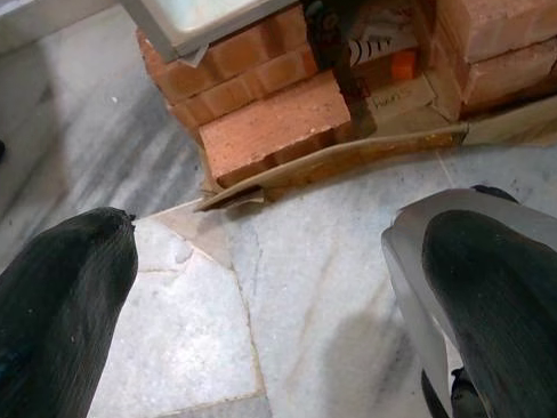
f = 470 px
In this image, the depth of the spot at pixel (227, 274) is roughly 647 millimeters.
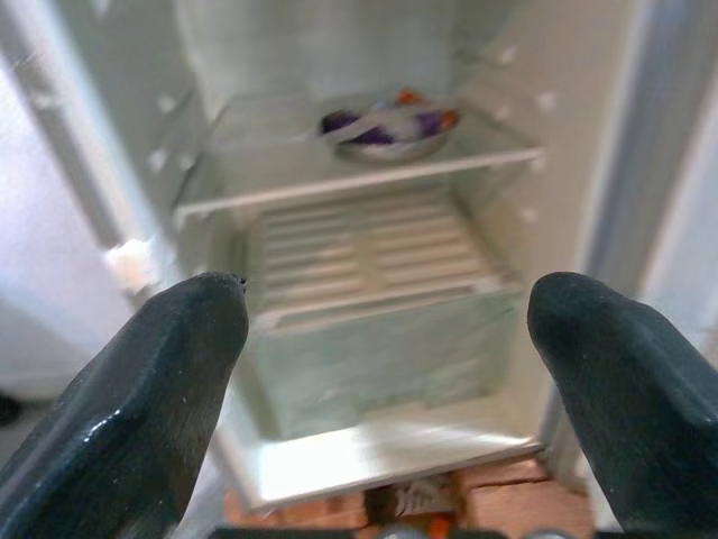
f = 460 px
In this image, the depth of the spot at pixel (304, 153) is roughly 483 millimeters.
